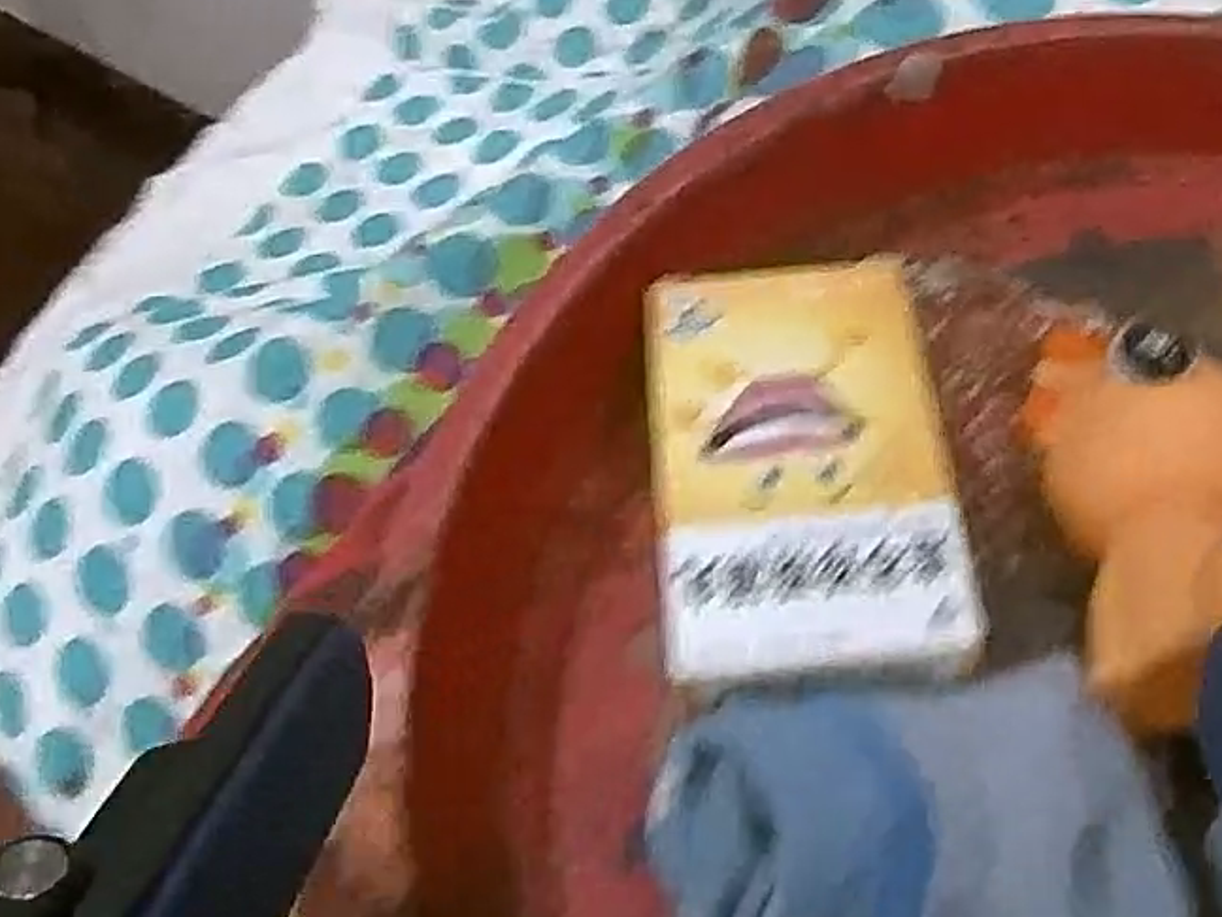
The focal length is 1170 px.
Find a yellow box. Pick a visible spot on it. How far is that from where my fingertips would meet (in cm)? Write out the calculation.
Where the fingertips would meet: pixel (782, 614), depth: about 13.1 cm
Yellow box: pixel (809, 474), depth: about 20.2 cm
Ahead = object depth - fingertip depth = 20.2 - 13.1 = 7.1 cm
Right of the fingertips: about 0.5 cm
Down from the fingertips: about -0.6 cm
Straight-line distance = sqrt(ahead^2 + right^2 + down^2) = sqrt(7.1^2 + 0.5^2 + (-0.6)^2) = 7.1 cm
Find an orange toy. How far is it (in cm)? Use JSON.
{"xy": [1168, 502], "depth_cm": 18.4}
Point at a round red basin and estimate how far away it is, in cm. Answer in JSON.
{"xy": [527, 427], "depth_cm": 21.6}
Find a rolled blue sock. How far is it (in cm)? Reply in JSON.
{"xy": [904, 842], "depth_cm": 14.3}
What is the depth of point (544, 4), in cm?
57.8
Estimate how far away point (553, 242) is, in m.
0.412
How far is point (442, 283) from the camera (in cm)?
40.5
